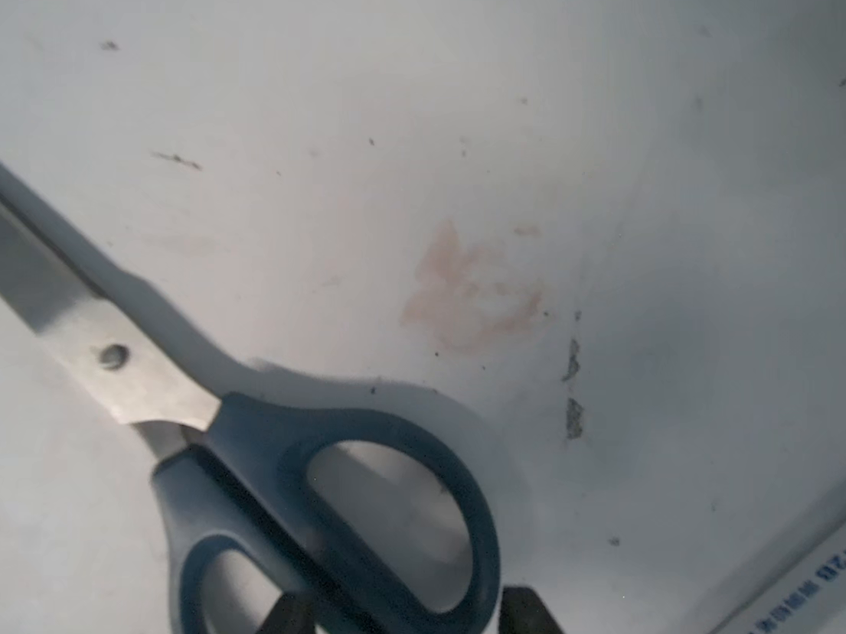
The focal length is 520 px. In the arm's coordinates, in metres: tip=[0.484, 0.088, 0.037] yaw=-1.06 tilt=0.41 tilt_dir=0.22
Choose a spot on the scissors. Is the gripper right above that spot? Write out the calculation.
Scissors: at (230, 483)
Going straight down, the gripper lands at: (381, 553)
Offset right in the picture ≈ -0.032 m
Offset up in the picture ≈ 0.017 m
Picture right, in the arm's axes = (cos(yaw), sin(yaw)) = (cos(-1.06), sin(-1.06)) = (0.489, -0.872)
Picture up, in the arm's axes = (-sin(yaw), cos(yaw)) = (0.872, 0.489)
Move = offset right × picture right + offset up × picture up = -0.032 × (0.489, -0.872) + 0.017 × (0.872, 0.489) = (-0.001, 0.036) m
Target = tip + move = (0.484, 0.088) + (-0.001, 0.036) = (0.483, 0.124) m
Length of the move = √((-0.001)² + 0.036²) = 0.036 m
Lined up (within 0.02 m)? 0.036 ≥ 0.02, so no
